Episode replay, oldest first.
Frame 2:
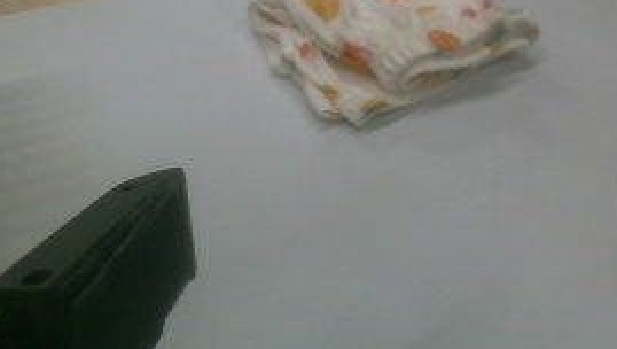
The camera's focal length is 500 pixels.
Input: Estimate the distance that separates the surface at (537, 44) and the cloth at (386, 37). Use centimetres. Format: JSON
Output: {"result_cm": 11.5}
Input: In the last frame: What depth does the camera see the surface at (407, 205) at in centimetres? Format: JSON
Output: {"result_cm": 20.5}
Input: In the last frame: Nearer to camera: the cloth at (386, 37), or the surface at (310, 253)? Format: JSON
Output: {"result": "surface at (310, 253)"}
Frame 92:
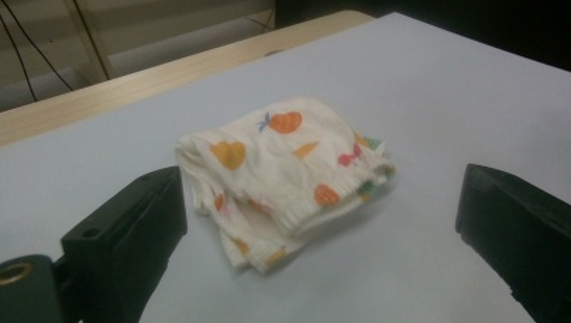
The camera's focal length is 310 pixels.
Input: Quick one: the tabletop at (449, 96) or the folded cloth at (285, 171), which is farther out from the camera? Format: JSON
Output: {"result": "tabletop"}
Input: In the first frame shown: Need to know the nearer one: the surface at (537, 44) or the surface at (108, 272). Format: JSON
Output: {"result": "surface at (108, 272)"}
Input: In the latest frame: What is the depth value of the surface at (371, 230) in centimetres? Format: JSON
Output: {"result_cm": 21.9}
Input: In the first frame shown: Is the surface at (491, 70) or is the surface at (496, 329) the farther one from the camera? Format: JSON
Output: {"result": "surface at (491, 70)"}
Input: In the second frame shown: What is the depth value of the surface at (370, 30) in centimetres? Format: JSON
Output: {"result_cm": 47.7}
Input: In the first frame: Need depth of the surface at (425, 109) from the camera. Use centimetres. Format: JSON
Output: {"result_cm": 25.3}
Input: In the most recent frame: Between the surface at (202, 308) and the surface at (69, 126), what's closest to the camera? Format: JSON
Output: {"result": "surface at (202, 308)"}
